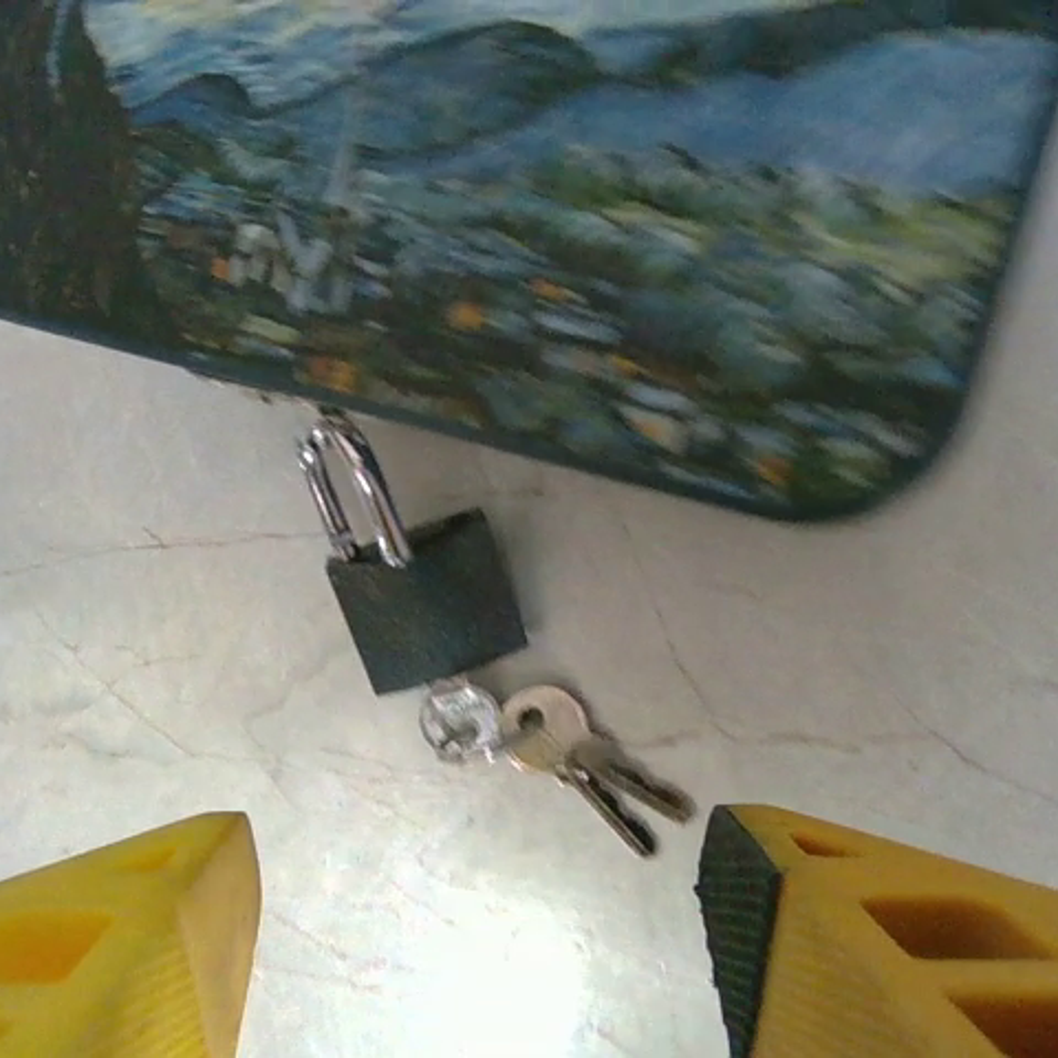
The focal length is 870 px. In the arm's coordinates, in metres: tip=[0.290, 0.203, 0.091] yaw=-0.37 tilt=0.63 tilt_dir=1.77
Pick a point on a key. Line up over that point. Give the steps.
Key: pixel (591, 761)
Going straight down, the gripper lands at: (630, 735)
Gap right in the picture ≈ -0.008 m
Gap up in the picture ≈ -0.005 m
Picture right, in the arm's axes = (cos(yaw), sin(yaw)) = (cos(-0.37), sin(-0.37)) = (0.932, -0.362)
Picture up, in the arm's axes = (-sin(yaw), cos(yaw)) = (0.362, 0.932)
Move = gap right · picture right + gap up · picture up = -0.008 · (0.932, -0.362) + (-0.005) · (0.362, 0.932) = (-0.009, -0.002) m
New position = tip + move = (0.290, 0.203) + (-0.009, -0.002) = (0.281, 0.201) m
Distance to move = √((-0.009)² + (-0.002)²) = 0.009 m
Lined up already (within 0.02 m)? 0.009 < 0.02, so yes
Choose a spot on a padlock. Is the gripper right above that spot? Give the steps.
Padlock: pixel (426, 600)
Going straight down, the gripper lands at: (630, 735)
Gap right in the picture ≈ -0.033 m
Gap up in the picture ≈ 0.027 m
Picture right, in the arm's axes = (cos(yaw), sin(yaw)) = (cos(-0.37), sin(-0.37)) = (0.932, -0.362)
Picture up, in the arm's axes = (-sin(yaw), cos(yaw)) = (0.362, 0.932)
Move = gap right · picture right + gap up · picture up = -0.033 · (0.932, -0.362) + 0.027 · (0.362, 0.932) = (-0.021, 0.037) m
New position = tip + move = (0.290, 0.203) + (-0.021, 0.037) = (0.269, 0.240) m
Distance to move = √((-0.021)² + 0.037²) = 0.043 m
Lined up (within 0.02 m)? 0.043 ≥ 0.02, so no
